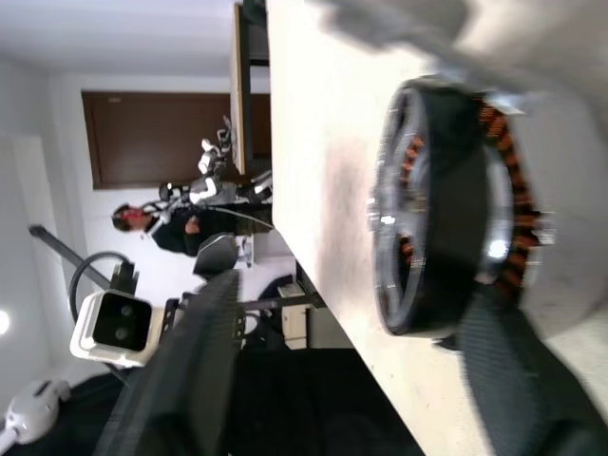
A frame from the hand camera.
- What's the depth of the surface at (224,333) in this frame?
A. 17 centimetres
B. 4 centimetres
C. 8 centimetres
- C.
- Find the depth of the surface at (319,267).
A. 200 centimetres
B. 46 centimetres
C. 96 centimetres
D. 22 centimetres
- B.
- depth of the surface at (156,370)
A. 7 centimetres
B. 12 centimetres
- A.
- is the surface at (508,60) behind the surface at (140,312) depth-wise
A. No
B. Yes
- A.
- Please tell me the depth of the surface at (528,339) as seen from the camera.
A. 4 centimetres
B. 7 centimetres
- B.
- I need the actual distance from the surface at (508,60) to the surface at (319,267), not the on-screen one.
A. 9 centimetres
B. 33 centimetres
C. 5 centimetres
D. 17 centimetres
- B.
